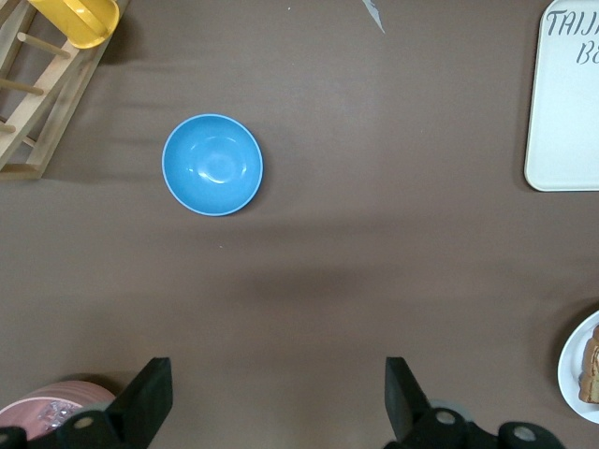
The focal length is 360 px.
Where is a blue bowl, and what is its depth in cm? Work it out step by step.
Pixel: (211, 154)
Edges: (212, 114), (212, 215)
Span in pixels = 215 - 114 = 101 px
Actual span ≈ 13.6 cm
Depth = focal length · actual span / span in pixels = 360 · 13.6 / 101 = 48.5 cm
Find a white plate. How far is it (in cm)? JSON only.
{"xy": [571, 359], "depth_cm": 58.7}
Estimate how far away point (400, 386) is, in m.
0.12
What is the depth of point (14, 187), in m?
0.53
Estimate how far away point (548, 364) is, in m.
0.60
